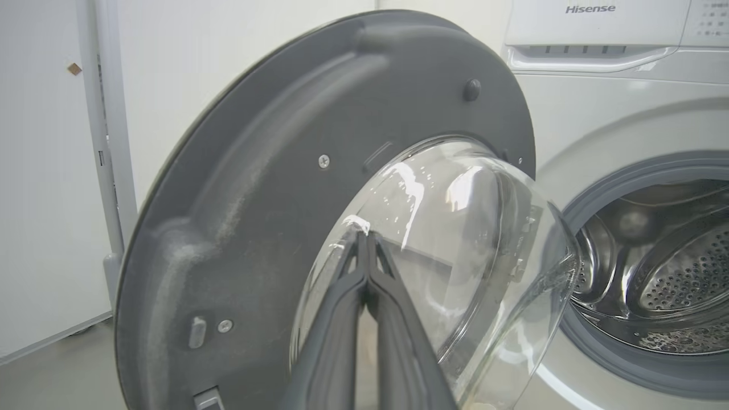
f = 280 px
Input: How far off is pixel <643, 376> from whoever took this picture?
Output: 37.3 cm
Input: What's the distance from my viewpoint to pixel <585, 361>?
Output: 41.5 cm
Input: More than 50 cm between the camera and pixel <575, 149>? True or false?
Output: false
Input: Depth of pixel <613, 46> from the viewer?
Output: 32.9 cm
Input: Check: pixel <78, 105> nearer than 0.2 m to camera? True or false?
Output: false
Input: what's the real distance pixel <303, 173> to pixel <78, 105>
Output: 52.0 cm
